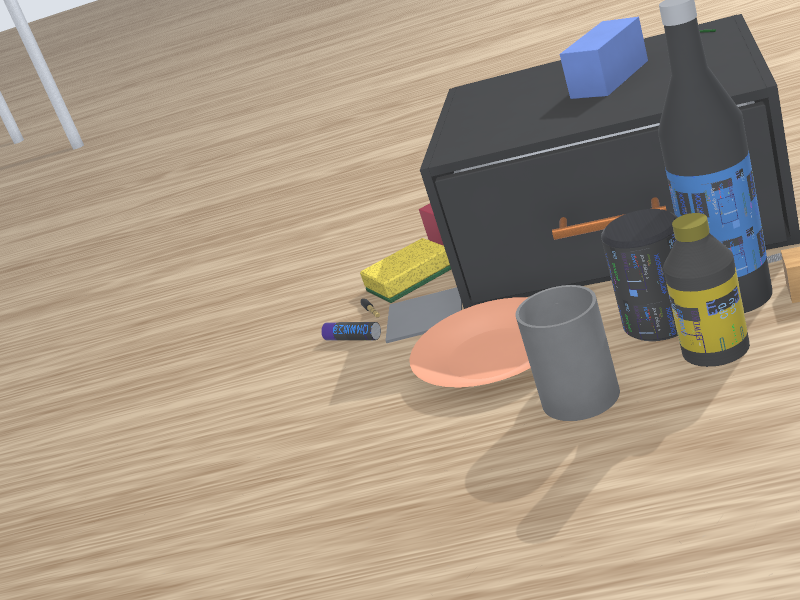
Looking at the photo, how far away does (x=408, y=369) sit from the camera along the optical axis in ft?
3.679

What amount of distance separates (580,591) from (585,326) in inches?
9.46

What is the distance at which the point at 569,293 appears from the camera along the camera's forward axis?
963 mm

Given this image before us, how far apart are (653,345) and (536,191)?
207 mm

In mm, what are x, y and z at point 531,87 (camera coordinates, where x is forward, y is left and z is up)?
(1267, -157, 254)

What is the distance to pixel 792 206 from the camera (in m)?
1.085

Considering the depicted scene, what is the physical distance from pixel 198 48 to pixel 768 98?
252.0 centimetres

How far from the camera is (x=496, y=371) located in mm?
1056

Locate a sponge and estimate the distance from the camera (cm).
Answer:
[406, 270], 127.5 cm

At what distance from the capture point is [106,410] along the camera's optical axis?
125.6 cm

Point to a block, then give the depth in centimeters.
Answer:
[604, 58], 114.4 centimeters

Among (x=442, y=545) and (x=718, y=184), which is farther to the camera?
(x=718, y=184)

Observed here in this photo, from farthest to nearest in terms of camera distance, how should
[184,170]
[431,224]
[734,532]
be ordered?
[184,170]
[431,224]
[734,532]

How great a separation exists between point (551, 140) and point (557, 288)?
7.86 inches

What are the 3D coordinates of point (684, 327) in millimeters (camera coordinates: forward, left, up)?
(953, -256, -25)

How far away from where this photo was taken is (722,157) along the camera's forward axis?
0.949 meters

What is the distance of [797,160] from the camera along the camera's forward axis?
4.196ft

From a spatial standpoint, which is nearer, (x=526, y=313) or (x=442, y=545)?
(x=442, y=545)

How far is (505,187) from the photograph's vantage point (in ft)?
3.644
